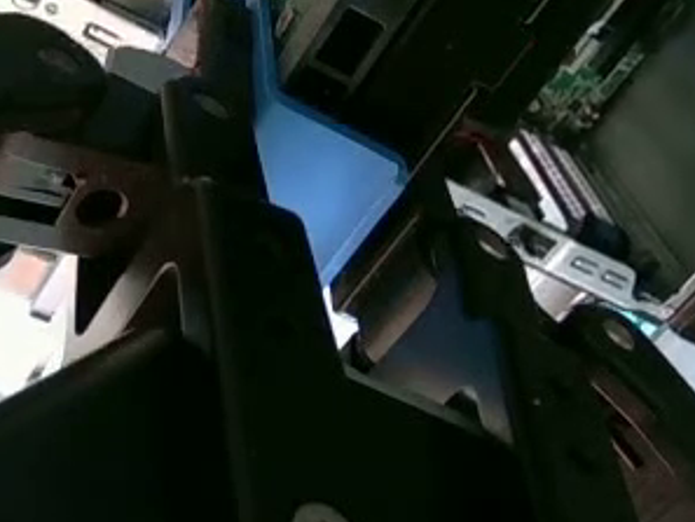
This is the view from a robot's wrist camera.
lens-to-surface at (602,188) distance	484 mm
farther of the surface at (532,230) and the surface at (230,78)	the surface at (532,230)
the surface at (118,275) camera distance	107 mm
the surface at (76,153) distance to camera	101 mm
closer to camera (the surface at (518,352) vs the surface at (125,476))	the surface at (125,476)
